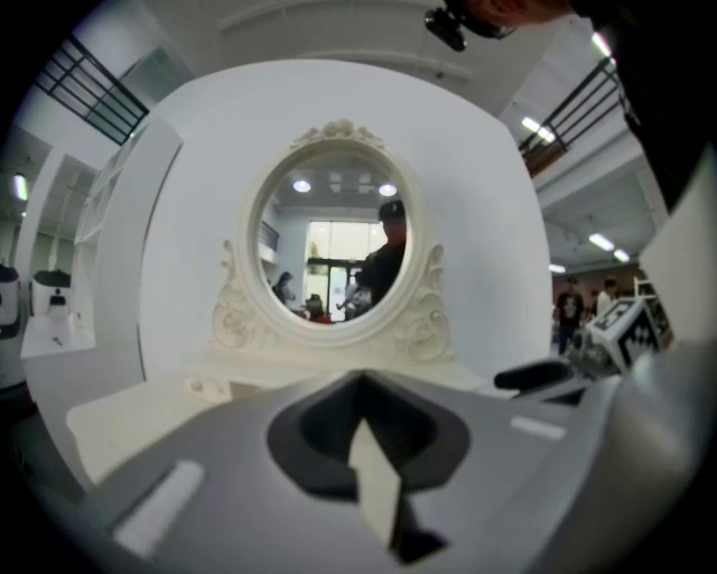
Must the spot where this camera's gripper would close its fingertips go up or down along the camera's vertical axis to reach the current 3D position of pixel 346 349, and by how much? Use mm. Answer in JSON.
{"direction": "down", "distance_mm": 98}

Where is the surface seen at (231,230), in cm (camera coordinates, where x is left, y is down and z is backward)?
(37.9, -16.8, -41.4)

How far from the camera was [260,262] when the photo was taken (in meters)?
0.431

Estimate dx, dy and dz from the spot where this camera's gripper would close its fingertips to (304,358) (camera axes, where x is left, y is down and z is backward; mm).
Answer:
(149, 126, -288)

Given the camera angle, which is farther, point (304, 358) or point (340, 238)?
point (340, 238)

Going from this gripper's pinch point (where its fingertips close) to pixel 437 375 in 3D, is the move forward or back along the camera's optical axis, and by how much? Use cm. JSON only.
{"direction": "forward", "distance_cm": 24.0}

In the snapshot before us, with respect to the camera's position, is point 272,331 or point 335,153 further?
point 335,153

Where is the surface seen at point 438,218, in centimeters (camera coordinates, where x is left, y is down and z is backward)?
(-23.5, -20.8, -45.8)

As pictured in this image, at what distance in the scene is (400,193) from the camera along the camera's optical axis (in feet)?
1.461

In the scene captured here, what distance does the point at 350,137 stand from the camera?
1.389 ft

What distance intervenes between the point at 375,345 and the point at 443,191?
1.678 feet

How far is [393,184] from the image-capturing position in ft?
1.490

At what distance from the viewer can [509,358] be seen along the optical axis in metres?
0.433

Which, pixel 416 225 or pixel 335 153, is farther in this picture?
pixel 335 153

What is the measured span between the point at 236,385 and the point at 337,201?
0.538 metres

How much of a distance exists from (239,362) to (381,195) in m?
0.599

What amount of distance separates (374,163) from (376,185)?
8.3 centimetres

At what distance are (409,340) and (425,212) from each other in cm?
34.0

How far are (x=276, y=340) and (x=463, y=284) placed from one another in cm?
53.5

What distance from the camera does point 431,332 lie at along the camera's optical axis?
0.401m

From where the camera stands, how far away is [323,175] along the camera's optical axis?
1.528 feet

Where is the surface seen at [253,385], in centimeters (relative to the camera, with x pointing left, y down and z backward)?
(21.0, 19.4, -27.5)

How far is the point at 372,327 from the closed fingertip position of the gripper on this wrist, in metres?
0.286

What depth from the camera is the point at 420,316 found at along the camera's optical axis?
15.84 inches

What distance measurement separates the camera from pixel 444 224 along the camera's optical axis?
457 mm
